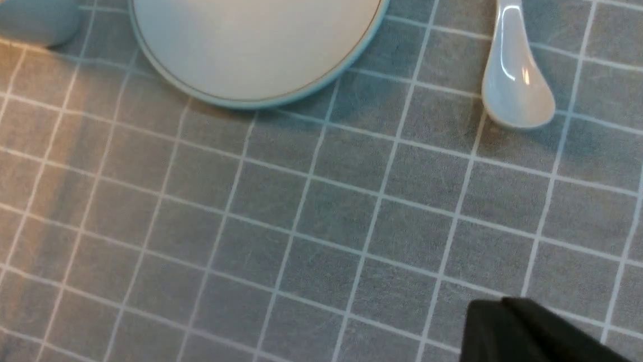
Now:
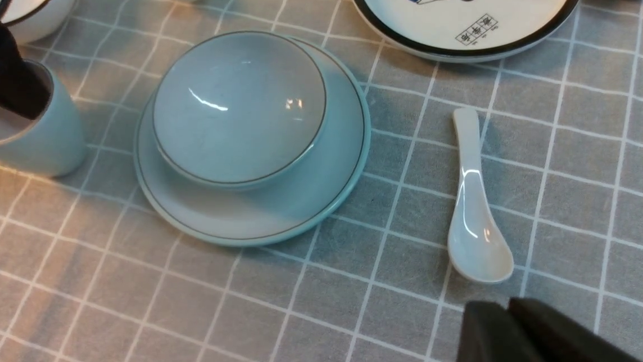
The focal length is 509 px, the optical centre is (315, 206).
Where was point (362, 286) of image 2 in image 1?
[387, 145]
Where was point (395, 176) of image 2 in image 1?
[423, 17]
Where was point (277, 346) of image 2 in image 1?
[300, 210]
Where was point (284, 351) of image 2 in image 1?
[307, 215]
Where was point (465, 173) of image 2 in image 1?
[503, 9]
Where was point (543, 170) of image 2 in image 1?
[592, 0]
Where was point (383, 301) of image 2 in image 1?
[410, 159]
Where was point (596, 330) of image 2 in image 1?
out of view
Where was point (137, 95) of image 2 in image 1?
out of view
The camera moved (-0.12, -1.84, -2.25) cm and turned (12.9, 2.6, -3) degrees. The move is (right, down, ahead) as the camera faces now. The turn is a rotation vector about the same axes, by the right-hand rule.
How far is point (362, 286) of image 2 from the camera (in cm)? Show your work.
Same point in image 1: (387, 145)
Lens distortion: small
Without the rotation = (387, 145) rotated by (-12.9, -2.6, 3) degrees = (364, 263)
Shift in y = 263 − 286 = -23 px
Pixels from centre = 263 − 206 = 57 px
Depth = (focal length × move down − pixels from centre × move ahead) ÷ shift = (509 × (-1.84) − 57 × (-2.25)) ÷ (-23) = (-936.56 − (-128.25)) ÷ (-23) = -808.31 ÷ (-23) = 35.1 cm
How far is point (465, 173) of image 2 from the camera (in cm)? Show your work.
Same point in image 1: (503, 9)
Lens distortion: small
Without the rotation = (503, 9) rotated by (-12.9, -2.6, 3) degrees = (474, 143)
Shift in y = 143 − 173 = -30 px
Pixels from centre = 143 − 206 = -63 px
Depth = (focal length × move down − pixels from centre × move ahead) ÷ shift = (509 × (-1.84) − (-63) × (-2.25)) ÷ (-30) = (-936.56 − 141.75) ÷ (-30) = -1078.31 ÷ (-30) = 35.9 cm
